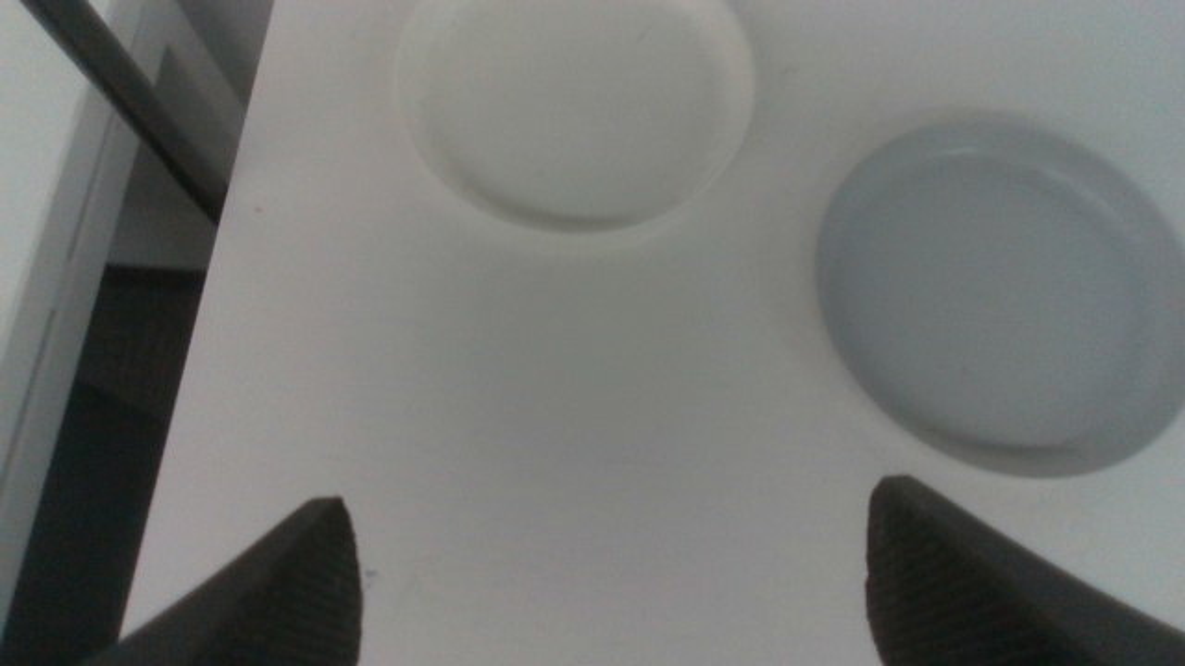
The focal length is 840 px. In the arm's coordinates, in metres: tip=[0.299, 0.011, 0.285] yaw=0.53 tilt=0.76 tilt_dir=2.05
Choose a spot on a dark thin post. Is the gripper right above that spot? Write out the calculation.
Dark thin post: pixel (97, 65)
Spot straight below the gripper: (592, 627)
Offset right in the image ≈ -0.198 m
Offset up in the image ≈ 0.226 m
Image right, in the arm's axes = (cos(yaw), sin(yaw)) = (cos(0.53), sin(0.53)) = (0.863, 0.506)
Image up, in the arm's axes = (-sin(yaw), cos(yaw)) = (-0.506, 0.863)
Move = offset right × image right + offset up × image up = -0.198 × (0.863, 0.506) + 0.226 × (-0.506, 0.863) = (-0.285, 0.095) m
New position = tip + move = (0.299, 0.011) + (-0.285, 0.095) = (0.014, 0.106) m
Length of the move = √((-0.285)² + 0.095²) = 0.300 m
Lined up (within 0.02 m)? 0.300 ≥ 0.02, so no
